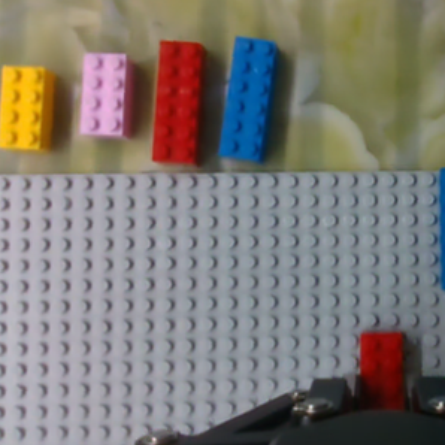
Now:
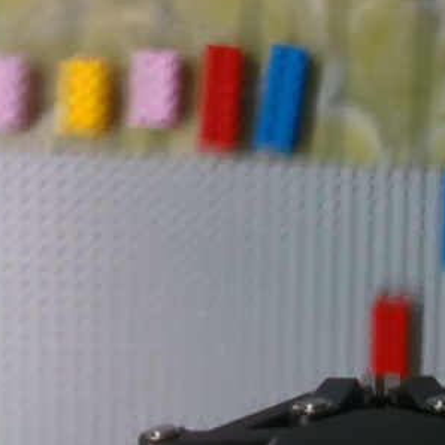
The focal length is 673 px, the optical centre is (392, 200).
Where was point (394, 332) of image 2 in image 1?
[389, 361]
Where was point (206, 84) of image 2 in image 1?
[162, 86]
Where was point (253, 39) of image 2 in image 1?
[215, 36]
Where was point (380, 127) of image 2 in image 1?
[362, 128]
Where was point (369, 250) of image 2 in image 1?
[356, 267]
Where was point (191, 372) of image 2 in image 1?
[154, 420]
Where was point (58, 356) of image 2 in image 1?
[0, 407]
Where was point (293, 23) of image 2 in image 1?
[261, 15]
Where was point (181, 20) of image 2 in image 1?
[134, 18]
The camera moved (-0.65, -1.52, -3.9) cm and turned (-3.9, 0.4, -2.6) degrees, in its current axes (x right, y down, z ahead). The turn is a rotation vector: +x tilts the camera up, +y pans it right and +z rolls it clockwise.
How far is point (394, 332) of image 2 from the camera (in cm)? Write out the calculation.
Match in image 1: (389, 361)
Lens distortion: small
Without the rotation = (389, 361) rotated by (3.9, -0.4, 2.6) degrees = (378, 313)
Shift in y = 313 - 332 = -19 px
Pixels from centre = 313 - 200 = 113 px
Depth = (focal length * move down - pixels from centre * move ahead) / shift = (673 * (-1.52) - 113 * (-3.9)) / (-19) = (-1022.96 - (-440.7)) / (-19) = -582.26 / (-19) = 30.6 cm
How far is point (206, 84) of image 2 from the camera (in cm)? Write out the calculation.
Match in image 1: (162, 86)
Lens distortion: small
Without the rotation = (162, 86) rotated by (3.9, -0.4, 2.6) degrees = (160, 27)
Shift in y = 27 - 84 = -57 px
Pixels from centre = 27 - 200 = -173 px
Depth = (focal length * move down - pixels from centre * move ahead) / shift = (673 * (-1.52) - (-173) * (-3.9)) / (-57) = (-1022.96 - 674.7) / (-57) = -1697.66 / (-57) = 29.8 cm
